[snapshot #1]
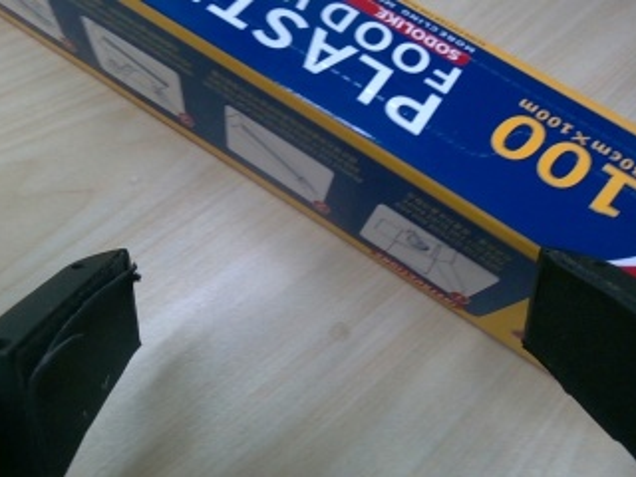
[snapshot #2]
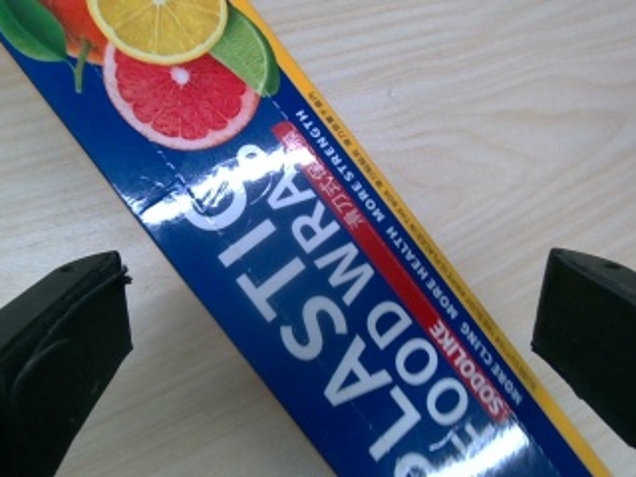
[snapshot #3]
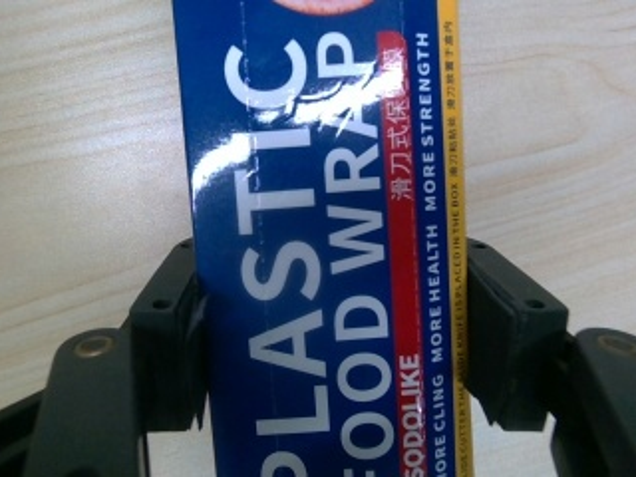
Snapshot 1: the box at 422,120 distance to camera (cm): 10.8
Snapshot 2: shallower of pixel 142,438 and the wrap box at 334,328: wrap box at 334,328
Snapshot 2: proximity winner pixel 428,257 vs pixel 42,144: pixel 428,257
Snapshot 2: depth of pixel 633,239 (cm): 19.6
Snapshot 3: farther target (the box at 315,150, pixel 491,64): pixel 491,64
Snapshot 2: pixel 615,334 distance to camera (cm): 7.5
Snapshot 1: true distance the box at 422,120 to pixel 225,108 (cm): 5.6
